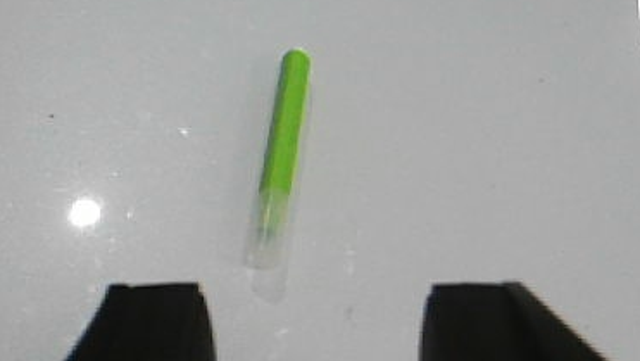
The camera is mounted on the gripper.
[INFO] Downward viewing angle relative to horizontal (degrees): 55
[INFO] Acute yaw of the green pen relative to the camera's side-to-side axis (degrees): 84
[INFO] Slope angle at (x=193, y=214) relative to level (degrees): 0
